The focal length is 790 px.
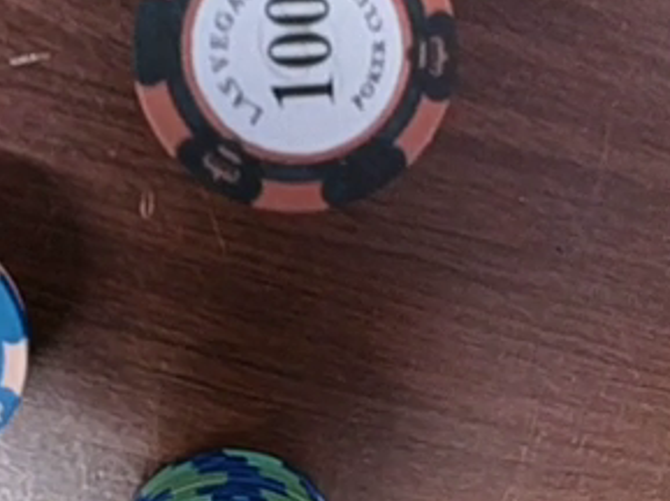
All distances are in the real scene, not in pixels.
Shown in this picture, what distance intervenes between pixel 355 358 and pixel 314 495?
0.027 metres

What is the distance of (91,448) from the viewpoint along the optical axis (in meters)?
0.137

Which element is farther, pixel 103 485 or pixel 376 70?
pixel 103 485

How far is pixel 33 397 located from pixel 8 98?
53mm

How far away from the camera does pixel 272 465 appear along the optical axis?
0.140 m

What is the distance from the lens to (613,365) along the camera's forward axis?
0.504ft

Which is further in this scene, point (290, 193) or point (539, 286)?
point (539, 286)

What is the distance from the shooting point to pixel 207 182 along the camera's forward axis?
0.301 ft

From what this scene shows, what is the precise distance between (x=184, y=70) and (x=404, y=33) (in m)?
0.027

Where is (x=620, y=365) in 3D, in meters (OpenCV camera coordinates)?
(0.058, 0.024, 0.154)

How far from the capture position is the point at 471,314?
14.5 centimetres

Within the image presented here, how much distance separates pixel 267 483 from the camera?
0.130 m

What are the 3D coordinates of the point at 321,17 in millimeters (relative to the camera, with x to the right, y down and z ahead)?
(-2, -28, 91)

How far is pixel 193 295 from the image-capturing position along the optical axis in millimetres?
135

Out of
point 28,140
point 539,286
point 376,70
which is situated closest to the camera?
point 376,70

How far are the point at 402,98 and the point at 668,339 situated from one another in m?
0.095

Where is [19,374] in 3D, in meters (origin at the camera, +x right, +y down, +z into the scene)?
(-0.049, 0.020, 0.115)

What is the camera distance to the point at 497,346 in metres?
0.148

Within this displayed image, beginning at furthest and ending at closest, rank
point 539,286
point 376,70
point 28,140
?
point 539,286, point 28,140, point 376,70

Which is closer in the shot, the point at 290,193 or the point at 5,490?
the point at 290,193

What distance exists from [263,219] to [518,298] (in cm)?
5.0

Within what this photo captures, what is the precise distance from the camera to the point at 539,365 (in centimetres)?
15.0
